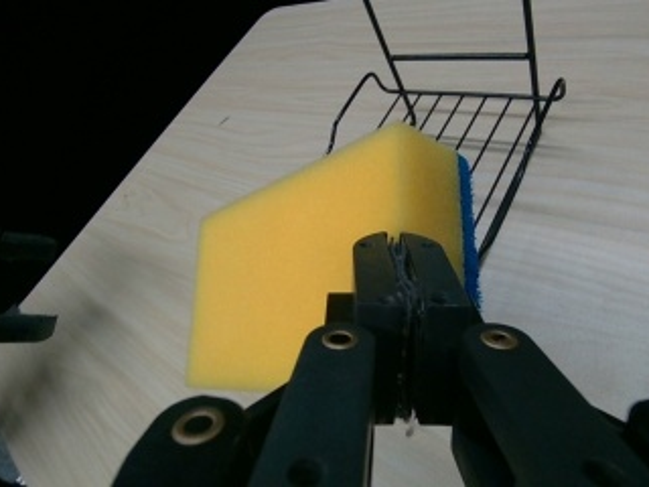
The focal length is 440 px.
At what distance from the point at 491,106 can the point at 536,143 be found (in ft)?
0.183

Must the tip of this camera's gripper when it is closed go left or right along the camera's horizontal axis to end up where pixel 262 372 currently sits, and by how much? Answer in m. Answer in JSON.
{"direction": "left", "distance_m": 0.037}

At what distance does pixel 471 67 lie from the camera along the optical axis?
37.0 centimetres

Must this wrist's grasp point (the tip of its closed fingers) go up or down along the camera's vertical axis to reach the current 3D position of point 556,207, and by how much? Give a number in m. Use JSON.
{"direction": "up", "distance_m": 0.030}

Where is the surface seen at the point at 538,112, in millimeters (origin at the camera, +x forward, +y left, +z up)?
(287, -144, 88)

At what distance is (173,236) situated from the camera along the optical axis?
449 millimetres

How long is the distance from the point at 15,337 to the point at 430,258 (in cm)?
35.9

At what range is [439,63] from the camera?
394 mm

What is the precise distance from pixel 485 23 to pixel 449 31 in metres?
0.035

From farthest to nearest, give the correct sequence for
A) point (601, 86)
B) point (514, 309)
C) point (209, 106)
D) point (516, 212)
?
point (209, 106), point (601, 86), point (516, 212), point (514, 309)

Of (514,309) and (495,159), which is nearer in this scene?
(514,309)

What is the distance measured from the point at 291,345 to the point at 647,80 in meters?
0.302

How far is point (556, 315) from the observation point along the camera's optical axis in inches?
9.02

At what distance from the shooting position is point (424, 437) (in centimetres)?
23.0

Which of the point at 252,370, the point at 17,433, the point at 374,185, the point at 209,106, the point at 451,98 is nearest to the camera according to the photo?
the point at 374,185

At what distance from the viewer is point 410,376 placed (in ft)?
0.263

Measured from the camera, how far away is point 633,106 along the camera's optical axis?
0.897 feet

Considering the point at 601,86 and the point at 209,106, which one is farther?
the point at 209,106

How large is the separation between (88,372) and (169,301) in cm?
9.4

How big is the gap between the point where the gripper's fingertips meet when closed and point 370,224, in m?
0.018

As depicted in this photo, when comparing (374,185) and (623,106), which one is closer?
(374,185)

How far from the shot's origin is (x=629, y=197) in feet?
0.798

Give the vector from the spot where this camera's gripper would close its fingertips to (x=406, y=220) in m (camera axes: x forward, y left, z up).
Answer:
(0.003, -0.005, 0.015)

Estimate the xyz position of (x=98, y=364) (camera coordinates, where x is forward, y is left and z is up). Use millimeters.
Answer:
(398, 198, -106)

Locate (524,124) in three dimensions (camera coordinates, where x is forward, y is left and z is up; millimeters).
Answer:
(304, -142, 85)

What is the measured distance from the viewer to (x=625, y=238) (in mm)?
232

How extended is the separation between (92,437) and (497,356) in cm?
37.7
